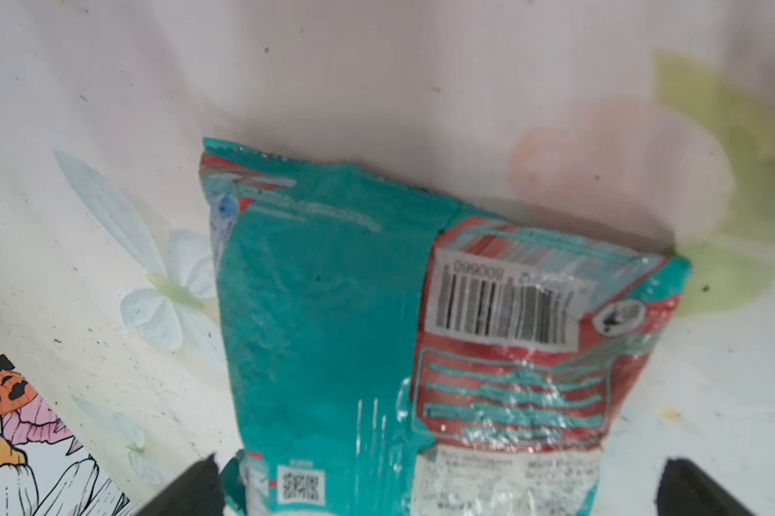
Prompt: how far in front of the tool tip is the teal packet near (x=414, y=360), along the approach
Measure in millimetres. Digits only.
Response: 18

